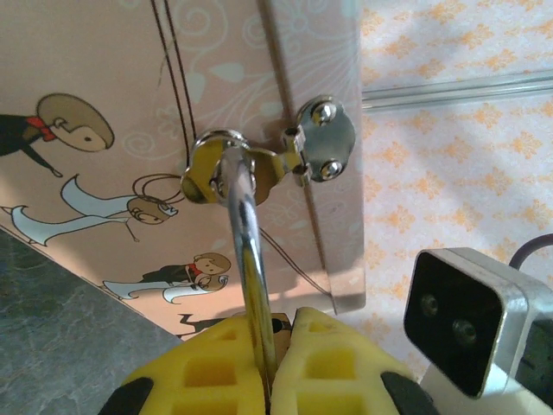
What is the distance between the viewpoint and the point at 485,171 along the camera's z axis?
674 mm

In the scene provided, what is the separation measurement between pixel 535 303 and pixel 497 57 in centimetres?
71.0

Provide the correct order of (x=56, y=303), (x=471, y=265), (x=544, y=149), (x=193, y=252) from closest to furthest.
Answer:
(x=193, y=252) → (x=471, y=265) → (x=56, y=303) → (x=544, y=149)

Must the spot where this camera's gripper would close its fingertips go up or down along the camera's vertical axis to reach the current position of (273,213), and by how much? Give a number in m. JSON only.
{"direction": "up", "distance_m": 0.033}

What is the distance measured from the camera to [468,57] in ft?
2.10

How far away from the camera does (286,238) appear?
3.95 inches

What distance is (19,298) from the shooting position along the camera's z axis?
135 millimetres

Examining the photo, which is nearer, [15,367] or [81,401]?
[15,367]

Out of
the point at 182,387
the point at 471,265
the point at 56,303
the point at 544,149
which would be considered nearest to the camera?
the point at 182,387

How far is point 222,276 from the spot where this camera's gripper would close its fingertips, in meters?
0.03

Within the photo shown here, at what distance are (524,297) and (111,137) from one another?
0.12 meters

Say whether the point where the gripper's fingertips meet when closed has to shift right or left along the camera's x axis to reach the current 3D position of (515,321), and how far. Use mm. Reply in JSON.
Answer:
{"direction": "right", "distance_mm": 74}

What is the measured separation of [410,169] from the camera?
28.02 inches

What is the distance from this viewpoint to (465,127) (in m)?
0.70

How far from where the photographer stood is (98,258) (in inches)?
3.76

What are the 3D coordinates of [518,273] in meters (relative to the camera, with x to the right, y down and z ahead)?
(0.087, 0.023, 0.119)

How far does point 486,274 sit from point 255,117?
105 mm

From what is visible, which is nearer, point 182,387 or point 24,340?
point 182,387

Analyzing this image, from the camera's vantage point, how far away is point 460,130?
2.313 ft

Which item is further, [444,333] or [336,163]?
[444,333]

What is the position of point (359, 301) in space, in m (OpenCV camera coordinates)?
(0.035, 0.037, 0.136)

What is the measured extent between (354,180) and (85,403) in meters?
0.17

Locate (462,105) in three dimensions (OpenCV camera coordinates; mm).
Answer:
(404, -219, 716)

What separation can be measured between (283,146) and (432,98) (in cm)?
76.4

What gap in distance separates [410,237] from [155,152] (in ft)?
2.24

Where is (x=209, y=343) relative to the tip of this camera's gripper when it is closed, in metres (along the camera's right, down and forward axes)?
(-0.015, -0.005, -0.018)

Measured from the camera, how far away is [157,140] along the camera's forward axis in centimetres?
6.6
